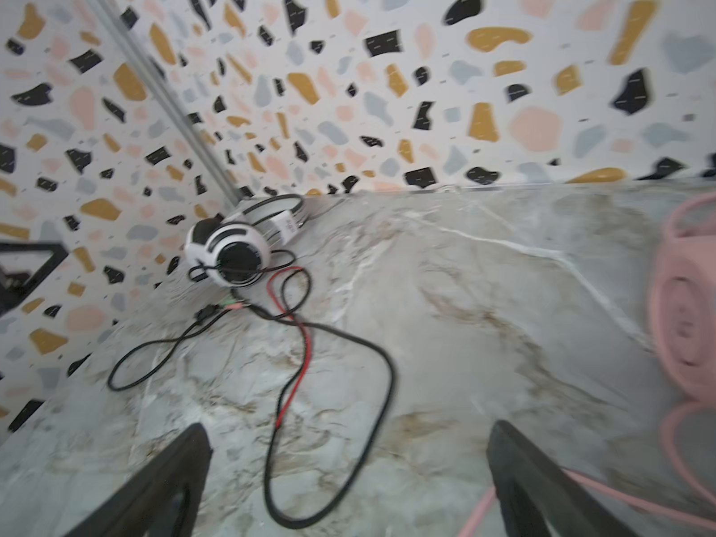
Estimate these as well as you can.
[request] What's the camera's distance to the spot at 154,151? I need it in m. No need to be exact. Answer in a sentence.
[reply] Along the camera's viewing axis, the spot at 154,151 is 0.66 m out.
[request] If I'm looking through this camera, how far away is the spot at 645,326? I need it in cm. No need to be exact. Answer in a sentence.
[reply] In this image, the depth of the spot at 645,326 is roughly 25 cm.
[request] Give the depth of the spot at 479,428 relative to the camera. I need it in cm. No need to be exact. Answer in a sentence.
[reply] The camera is separated from the spot at 479,428 by 24 cm.
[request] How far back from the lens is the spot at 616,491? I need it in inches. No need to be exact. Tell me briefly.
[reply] The spot at 616,491 sits 8 in from the camera.
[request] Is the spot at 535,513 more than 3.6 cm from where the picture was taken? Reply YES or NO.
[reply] YES
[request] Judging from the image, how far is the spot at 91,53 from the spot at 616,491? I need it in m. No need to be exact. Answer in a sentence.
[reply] The direct distance between the spot at 91,53 and the spot at 616,491 works out to 0.93 m.
